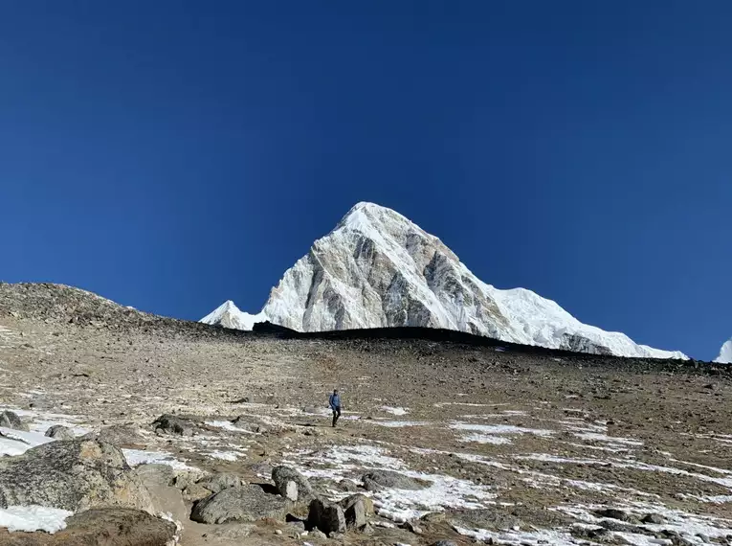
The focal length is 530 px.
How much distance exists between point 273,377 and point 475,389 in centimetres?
1219

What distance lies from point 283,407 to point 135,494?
16.5 meters

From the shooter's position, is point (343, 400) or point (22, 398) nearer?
point (22, 398)

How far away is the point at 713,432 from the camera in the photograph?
23.3 metres

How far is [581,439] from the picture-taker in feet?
68.5

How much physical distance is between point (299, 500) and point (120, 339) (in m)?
30.0

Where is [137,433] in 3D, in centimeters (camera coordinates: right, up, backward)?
(-596, -418, -1390)

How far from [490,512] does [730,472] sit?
10691 millimetres

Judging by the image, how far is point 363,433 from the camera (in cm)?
1867

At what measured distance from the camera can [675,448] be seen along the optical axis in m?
19.8

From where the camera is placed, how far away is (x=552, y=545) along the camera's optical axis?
9.16 m

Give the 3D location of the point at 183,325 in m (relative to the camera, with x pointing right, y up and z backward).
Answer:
(-16.46, -4.70, -48.03)

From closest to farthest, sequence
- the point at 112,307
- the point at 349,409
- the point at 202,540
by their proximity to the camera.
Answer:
the point at 202,540
the point at 349,409
the point at 112,307

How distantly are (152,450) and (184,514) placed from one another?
4581 mm

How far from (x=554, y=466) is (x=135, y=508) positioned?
40.6ft

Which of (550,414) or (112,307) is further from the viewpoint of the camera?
(112,307)

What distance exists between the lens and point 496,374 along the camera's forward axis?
37.8 meters

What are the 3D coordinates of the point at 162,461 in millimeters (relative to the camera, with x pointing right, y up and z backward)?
(-4392, -4052, -11492)

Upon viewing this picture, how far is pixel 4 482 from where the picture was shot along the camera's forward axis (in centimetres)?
680

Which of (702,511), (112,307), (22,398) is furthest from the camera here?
(112,307)

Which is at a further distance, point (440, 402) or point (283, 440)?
point (440, 402)

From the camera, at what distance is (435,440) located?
18766 mm

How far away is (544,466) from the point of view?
15836 millimetres
